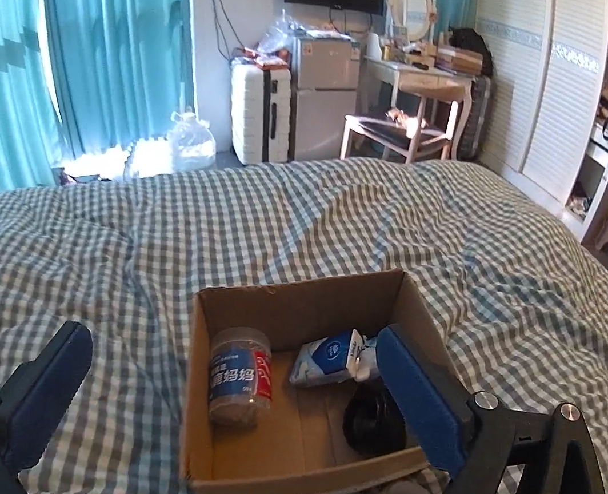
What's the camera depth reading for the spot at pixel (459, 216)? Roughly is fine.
The distance from the camera to the spot at pixel (459, 216) is 664 millimeters.
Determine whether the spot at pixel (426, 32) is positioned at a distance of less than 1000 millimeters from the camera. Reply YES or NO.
NO
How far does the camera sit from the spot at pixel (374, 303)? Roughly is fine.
The distance from the camera to the spot at pixel (374, 303) comes out to 380 millimeters.
